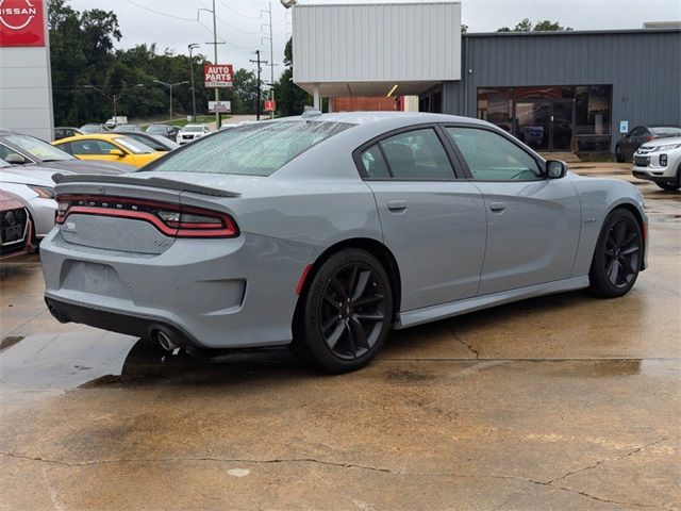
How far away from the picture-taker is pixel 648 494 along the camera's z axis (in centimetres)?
289

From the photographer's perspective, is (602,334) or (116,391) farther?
(602,334)

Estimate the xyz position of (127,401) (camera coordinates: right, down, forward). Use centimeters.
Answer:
(-114, 78, 397)

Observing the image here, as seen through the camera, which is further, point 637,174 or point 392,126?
point 637,174

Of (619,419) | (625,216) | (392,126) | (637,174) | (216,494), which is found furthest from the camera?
(637,174)

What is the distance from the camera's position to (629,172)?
22.7m

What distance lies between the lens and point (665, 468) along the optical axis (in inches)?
122

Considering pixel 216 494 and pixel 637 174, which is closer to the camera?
pixel 216 494

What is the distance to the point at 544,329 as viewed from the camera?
5242mm

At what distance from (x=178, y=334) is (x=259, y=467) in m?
0.94

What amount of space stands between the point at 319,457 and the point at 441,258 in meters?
1.81

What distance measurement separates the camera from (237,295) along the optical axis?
383 centimetres

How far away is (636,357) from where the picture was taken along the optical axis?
4578mm

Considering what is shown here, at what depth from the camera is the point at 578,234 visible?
18.4 ft

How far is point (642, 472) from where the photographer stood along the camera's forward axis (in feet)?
10.1

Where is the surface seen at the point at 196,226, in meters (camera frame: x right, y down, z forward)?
(-0.74, -0.15, 3.79)

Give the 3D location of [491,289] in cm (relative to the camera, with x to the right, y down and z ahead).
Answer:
(103, 23, 506)

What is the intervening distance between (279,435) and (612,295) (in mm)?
3598

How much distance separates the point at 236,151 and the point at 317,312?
1.25 metres

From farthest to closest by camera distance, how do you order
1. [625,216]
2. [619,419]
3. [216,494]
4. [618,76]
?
[618,76]
[625,216]
[619,419]
[216,494]

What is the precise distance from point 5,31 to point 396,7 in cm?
1302

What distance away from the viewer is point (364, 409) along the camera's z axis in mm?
3783

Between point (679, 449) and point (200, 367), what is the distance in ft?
8.80
